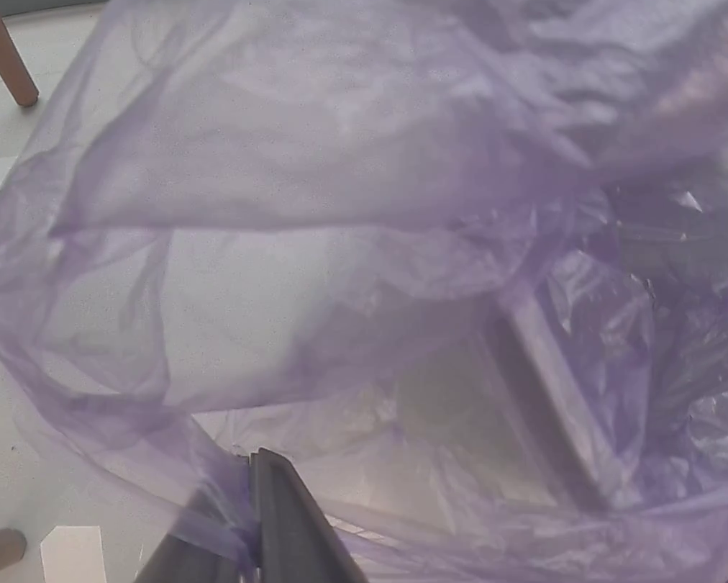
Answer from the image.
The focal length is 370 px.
[INFO] lens-to-surface at (14, 555) distance: 15 cm
[INFO] range to the surface at (11, 60): 20 cm
[INFO] estimated depth of the surface at (23, 503): 18 cm
[INFO] the surface at (62, 494) depth estimate: 19 cm
[INFO] the surface at (57, 459) distance to camera: 20 cm
